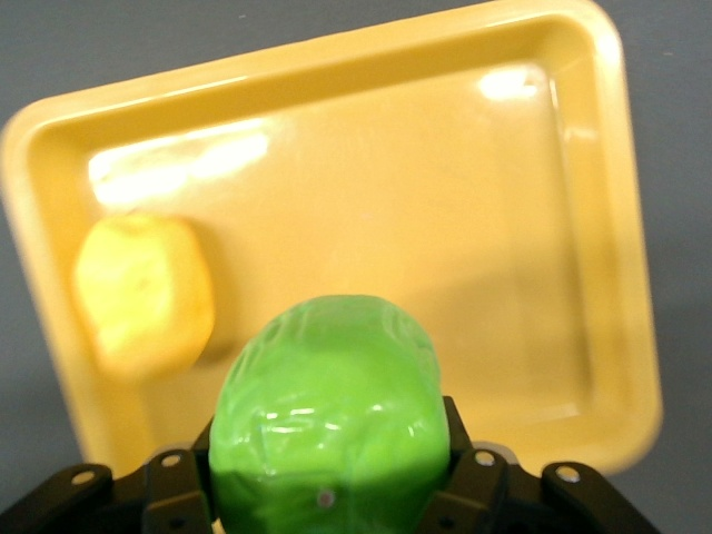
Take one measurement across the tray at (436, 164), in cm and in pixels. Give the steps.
Actual size ≈ 32.8 cm
Edges: (33, 293), (640, 226)
Size in the image = √((640 − 33)² + (293 − 226)²) = 611 px
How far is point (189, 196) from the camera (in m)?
0.259
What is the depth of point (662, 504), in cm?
28.7
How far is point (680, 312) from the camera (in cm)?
26.9
